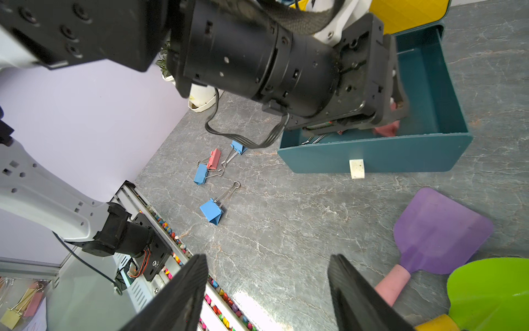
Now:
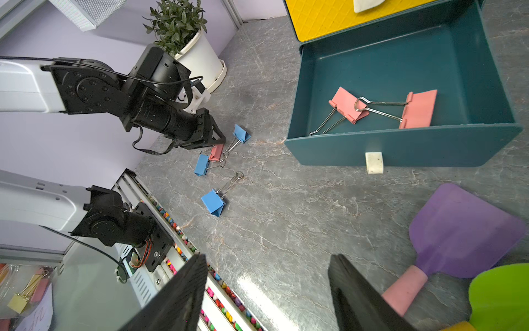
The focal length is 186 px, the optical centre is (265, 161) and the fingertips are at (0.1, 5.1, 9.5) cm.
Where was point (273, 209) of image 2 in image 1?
[269, 216]
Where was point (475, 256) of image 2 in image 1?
[452, 253]
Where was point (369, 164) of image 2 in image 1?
[352, 170]
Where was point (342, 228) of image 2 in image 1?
[333, 232]
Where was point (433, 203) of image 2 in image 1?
[414, 207]
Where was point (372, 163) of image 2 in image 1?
[355, 169]
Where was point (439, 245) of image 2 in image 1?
[421, 245]
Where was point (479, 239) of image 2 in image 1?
[455, 238]
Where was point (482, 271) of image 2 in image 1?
[458, 267]
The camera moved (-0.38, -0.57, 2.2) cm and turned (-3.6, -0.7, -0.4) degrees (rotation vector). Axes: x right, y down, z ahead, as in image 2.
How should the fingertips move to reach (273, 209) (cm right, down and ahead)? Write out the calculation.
Same point in image 1: (269, 216)
Lens distortion: small
Without the rotation = (269, 216) rotated by (3.6, 0.7, 0.4) degrees = (271, 204)
Shift in y = 204 - 209 = -5 px, too small to triangulate
Estimated depth ≈ 33.2 cm
Right of the camera ≈ 1.5 cm
Down from the camera ≈ 8.1 cm
Offset = (right, down, depth) - fingertips = (1.5, 8.1, 33.2) - (0.1, 5.1, 9.5) = (1.4, 3.0, 23.7) cm
Would the fingertips close on that exact spot? no
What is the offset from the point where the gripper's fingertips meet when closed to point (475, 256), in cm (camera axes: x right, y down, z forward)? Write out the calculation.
Same point in image 1: (452, 253)
Lens distortion: small
Without the rotation = (452, 253) rotated by (3.6, 0.7, 0.4) degrees = (451, 241)
Shift in x = 451 - 475 = -24 px
Pixels from centre = 451 - 265 = 186 px
Depth = (focal length * move right - pixels from centre * move ahead) / shift = (186 * (-0.38) - 186 * 2.2) / (-24) = (-70.68 - 409.2) / (-24) = -479.88 / (-24) = 20.0 cm
Right of the camera ≈ 22.7 cm
Down from the camera ≈ 9.6 cm
Offset = (right, down, depth) - fingertips = (22.7, 9.6, 20.0) - (0.1, 5.1, 9.5) = (22.6, 4.5, 10.5) cm
Would the fingertips close on that exact spot? no
